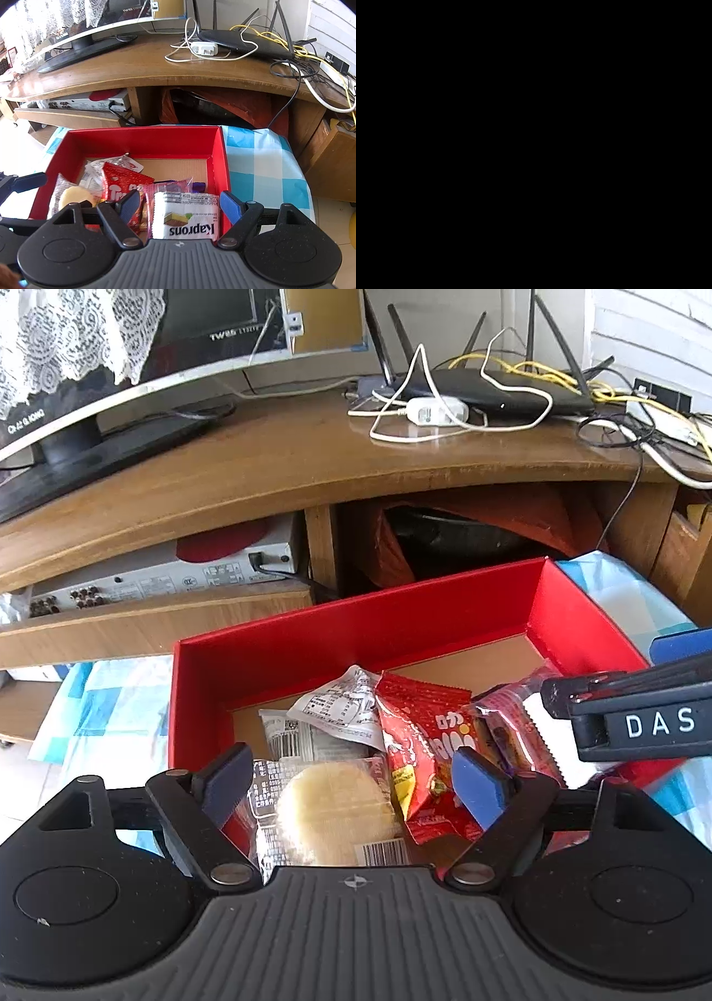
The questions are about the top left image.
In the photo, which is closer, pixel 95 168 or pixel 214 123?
pixel 95 168

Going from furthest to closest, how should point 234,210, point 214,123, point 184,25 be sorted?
point 184,25, point 214,123, point 234,210

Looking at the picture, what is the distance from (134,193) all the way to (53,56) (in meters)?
1.022

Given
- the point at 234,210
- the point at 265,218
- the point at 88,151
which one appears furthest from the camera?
the point at 88,151

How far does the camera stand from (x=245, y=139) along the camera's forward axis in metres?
0.298

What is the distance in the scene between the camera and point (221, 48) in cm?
31.7

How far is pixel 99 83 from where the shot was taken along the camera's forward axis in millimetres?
250

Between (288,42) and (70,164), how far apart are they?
55.5 centimetres

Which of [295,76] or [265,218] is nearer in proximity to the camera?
[265,218]

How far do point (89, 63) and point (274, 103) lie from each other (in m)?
0.515

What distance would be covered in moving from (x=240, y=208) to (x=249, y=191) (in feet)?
0.550

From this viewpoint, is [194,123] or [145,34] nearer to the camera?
[194,123]

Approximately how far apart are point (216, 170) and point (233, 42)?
280 millimetres

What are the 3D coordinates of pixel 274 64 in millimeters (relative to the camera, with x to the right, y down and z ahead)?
(182, -174, 245)

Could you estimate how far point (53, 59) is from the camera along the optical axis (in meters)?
0.511

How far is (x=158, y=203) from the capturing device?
18.6 centimetres

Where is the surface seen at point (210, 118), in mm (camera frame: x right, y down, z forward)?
(75, -86, 392)

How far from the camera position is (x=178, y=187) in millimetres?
209

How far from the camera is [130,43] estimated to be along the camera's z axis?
437mm

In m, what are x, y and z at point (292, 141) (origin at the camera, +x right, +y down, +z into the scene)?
(0.309, -0.037, 0.378)

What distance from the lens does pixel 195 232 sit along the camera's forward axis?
167 millimetres

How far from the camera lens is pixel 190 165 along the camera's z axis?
283mm

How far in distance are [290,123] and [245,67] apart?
0.245 metres
